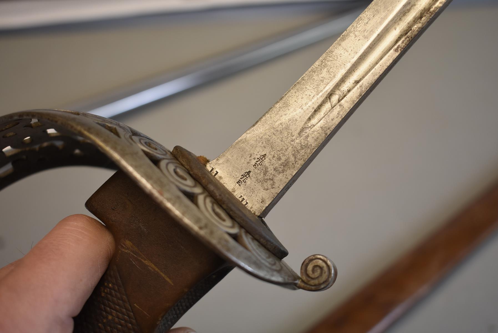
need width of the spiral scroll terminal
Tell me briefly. 1.4 centimeters or so.
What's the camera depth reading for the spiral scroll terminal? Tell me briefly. 17.7 centimeters.
